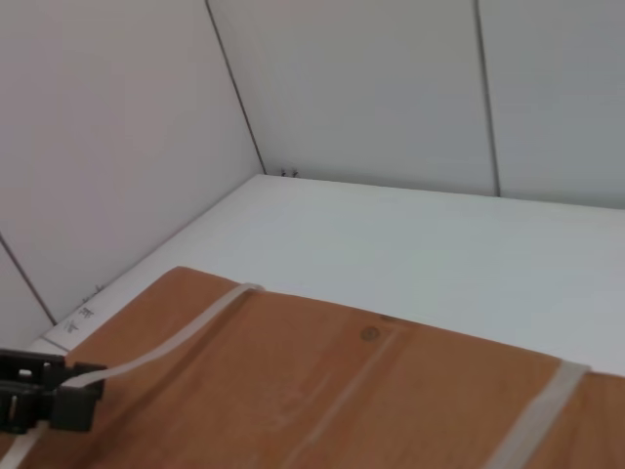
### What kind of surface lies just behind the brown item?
It is a plain, smooth white surface.

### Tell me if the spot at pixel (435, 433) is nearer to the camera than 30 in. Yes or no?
Yes.

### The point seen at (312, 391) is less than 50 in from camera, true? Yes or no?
Yes.

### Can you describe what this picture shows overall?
A flat brown sheet or panel with pale strips across it lies in front of plain white panels with dark seams. A black gripper comes in at the lower left, next to one of the strips. The view is slightly blurry.

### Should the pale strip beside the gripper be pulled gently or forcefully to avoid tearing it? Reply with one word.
Gently

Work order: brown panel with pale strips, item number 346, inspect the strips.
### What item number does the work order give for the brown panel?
The work order gives item number 346.

